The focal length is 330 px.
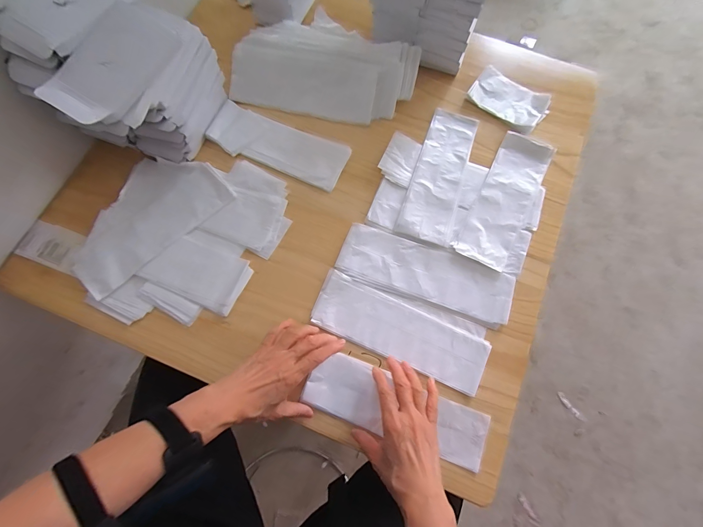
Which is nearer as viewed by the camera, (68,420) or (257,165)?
(257,165)

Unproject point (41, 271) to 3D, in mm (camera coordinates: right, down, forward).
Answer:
(-444, 12, 477)

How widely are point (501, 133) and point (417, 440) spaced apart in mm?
494

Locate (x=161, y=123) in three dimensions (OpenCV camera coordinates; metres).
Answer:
(-0.260, -0.192, 0.454)

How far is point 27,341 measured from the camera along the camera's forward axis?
59.0 cm

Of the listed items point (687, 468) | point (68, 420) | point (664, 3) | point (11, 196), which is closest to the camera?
point (11, 196)

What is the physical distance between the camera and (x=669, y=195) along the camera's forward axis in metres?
1.048

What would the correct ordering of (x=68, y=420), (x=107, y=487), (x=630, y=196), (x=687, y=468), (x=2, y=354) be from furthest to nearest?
(x=630, y=196), (x=687, y=468), (x=68, y=420), (x=2, y=354), (x=107, y=487)

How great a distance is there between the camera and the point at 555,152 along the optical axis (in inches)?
21.71

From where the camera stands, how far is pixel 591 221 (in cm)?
100.4

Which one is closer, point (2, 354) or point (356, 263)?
point (356, 263)

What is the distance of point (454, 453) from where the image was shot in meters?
0.443

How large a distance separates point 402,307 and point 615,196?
3.313ft

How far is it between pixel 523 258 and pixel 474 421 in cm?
24.6

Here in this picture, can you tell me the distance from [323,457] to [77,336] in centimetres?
63.6

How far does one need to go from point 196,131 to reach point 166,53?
0.118 meters

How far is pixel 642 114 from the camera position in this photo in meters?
1.106

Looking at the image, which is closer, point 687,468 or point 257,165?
point 257,165

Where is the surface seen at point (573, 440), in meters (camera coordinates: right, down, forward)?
(0.560, 0.446, 0.839)

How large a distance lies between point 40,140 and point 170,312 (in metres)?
0.305

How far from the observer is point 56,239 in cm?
49.7

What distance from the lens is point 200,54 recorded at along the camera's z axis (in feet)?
1.549

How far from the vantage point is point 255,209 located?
51.9cm
